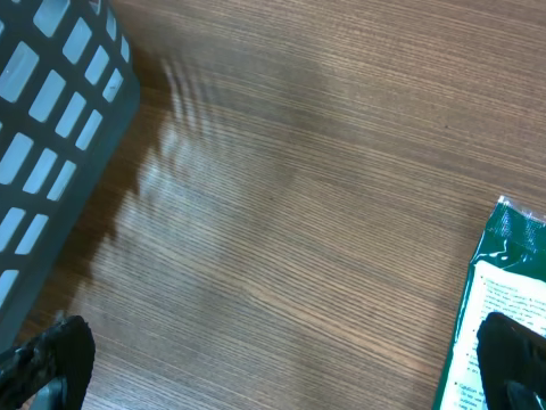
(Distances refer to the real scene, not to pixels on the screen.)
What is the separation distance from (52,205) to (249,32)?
0.659 feet

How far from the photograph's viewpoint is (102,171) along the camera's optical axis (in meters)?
0.290

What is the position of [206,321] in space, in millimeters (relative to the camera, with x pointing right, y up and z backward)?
(-46, -80, -256)

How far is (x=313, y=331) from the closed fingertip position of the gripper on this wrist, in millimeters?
162

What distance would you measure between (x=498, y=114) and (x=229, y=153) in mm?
205

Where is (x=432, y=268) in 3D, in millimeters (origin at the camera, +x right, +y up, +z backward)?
(109, -43, -248)

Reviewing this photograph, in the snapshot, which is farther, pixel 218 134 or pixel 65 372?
pixel 218 134

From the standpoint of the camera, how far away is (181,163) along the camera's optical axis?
28.7 centimetres

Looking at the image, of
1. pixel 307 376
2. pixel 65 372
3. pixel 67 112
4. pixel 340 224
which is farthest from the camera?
pixel 340 224

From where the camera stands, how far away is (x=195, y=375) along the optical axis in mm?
249

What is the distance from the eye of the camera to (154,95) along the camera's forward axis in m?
0.304

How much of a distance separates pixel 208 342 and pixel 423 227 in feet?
0.553

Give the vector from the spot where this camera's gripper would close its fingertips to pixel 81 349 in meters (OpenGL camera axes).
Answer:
(-0.049, -0.001, 0.005)

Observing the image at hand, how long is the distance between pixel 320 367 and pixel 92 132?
0.217 metres

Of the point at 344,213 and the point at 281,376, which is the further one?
the point at 344,213

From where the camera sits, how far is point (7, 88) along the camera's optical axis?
0.174 metres

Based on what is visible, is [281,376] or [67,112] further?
[281,376]

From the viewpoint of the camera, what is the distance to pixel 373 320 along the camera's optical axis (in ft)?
0.801

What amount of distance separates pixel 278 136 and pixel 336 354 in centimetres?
16.2

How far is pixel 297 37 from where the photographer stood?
11.93 inches

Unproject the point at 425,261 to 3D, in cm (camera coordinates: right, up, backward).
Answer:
(10.5, -3.9, -24.9)

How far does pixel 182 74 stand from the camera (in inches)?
12.04

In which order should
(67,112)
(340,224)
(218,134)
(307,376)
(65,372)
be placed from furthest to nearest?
(218,134)
(340,224)
(307,376)
(67,112)
(65,372)

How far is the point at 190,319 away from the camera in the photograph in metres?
0.258

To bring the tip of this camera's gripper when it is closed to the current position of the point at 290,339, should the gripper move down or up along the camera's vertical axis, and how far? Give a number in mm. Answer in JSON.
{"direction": "down", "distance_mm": 56}

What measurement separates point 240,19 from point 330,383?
29.0 centimetres

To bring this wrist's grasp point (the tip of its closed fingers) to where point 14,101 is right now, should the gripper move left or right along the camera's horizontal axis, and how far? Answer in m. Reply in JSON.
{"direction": "left", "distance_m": 0.127}
